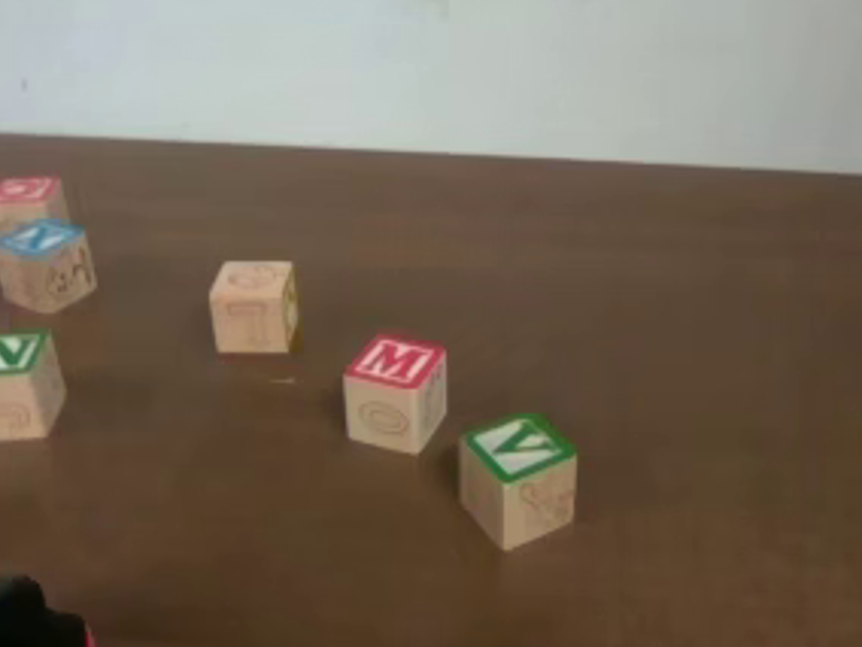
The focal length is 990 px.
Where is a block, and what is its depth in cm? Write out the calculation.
Pixel: (396, 375)
Edge pixels: (383, 444), (406, 340)
Span in the image = √((406 - 383)² + (444 - 340)²) = 107 px
Actual span ≈ 4.1 cm
Distance = focal length × actual span / span in the image = 990 × 4.1 / 107 = 37.9 cm
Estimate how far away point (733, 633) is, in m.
0.309
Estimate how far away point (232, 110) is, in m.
0.626
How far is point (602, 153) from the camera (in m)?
0.630
